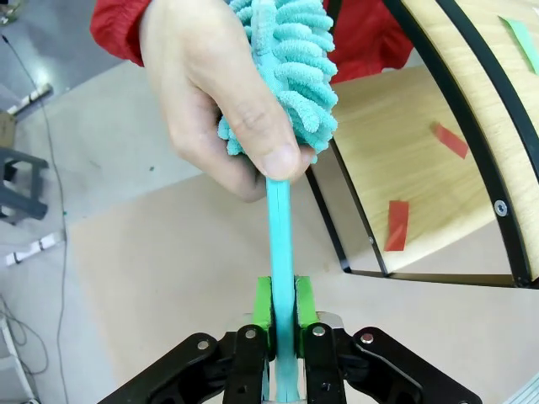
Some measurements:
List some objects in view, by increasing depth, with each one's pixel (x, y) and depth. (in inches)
1. green tape: [307, 316]; 4.6 in
2. green tape: [262, 313]; 4.7 in
3. red tape: [398, 213]; 10.9 in
4. wooden shelf: [387, 146]; 11.4 in
5. red tape: [459, 146]; 11.5 in
6. white power strip: [46, 242]; 49.5 in
7. white power strip: [42, 90]; 58.2 in

